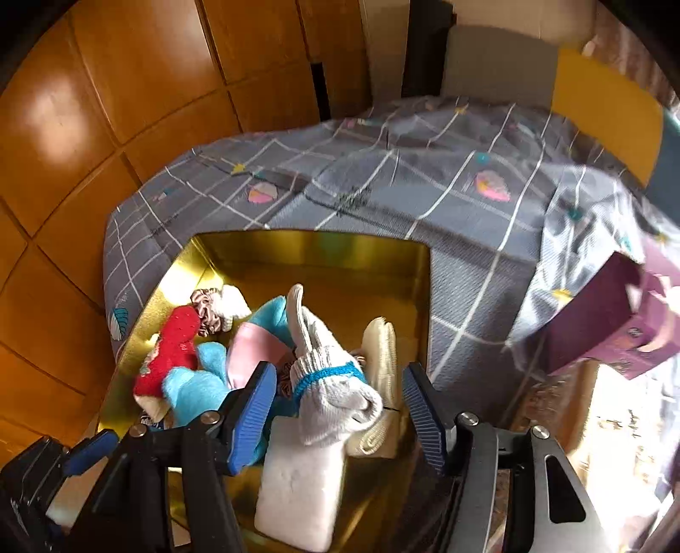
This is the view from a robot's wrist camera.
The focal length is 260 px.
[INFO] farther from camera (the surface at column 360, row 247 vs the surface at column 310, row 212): The surface at column 310, row 212
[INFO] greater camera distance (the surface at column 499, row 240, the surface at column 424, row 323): The surface at column 499, row 240
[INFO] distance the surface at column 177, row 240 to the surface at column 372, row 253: 0.327 m
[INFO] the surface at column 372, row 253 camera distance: 0.247 m
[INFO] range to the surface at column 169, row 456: 0.057 m
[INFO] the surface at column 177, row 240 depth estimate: 0.369 m
